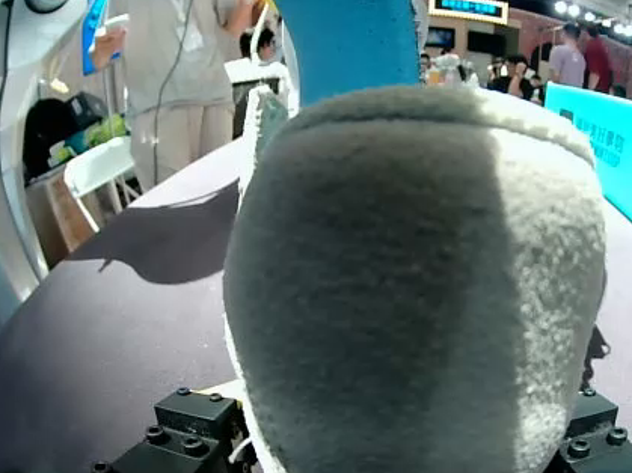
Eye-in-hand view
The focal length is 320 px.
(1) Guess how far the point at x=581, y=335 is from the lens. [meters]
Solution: ~0.039 metres
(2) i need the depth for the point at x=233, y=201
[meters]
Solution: ~0.347 metres
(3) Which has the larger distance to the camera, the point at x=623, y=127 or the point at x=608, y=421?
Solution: the point at x=623, y=127
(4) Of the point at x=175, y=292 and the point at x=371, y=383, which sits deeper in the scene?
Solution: the point at x=175, y=292
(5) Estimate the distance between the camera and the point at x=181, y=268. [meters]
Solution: ~0.236 metres
